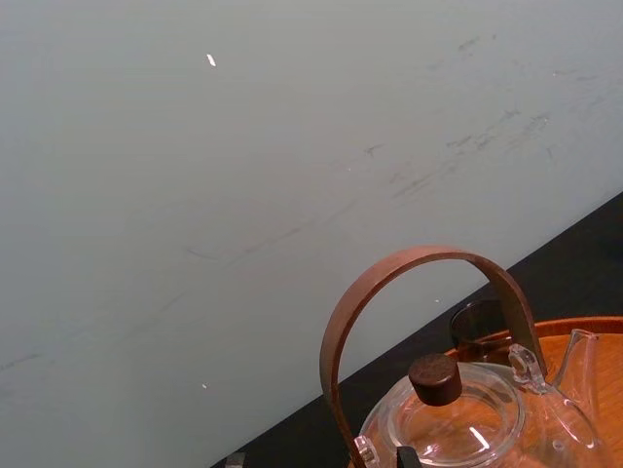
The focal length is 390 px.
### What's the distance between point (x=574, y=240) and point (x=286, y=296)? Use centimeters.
36.3

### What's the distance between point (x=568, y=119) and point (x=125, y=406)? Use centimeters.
61.5

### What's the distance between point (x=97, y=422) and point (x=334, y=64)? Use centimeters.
42.8

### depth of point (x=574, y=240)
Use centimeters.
47.5

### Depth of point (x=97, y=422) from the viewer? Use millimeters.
382

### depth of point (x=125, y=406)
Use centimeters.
38.7

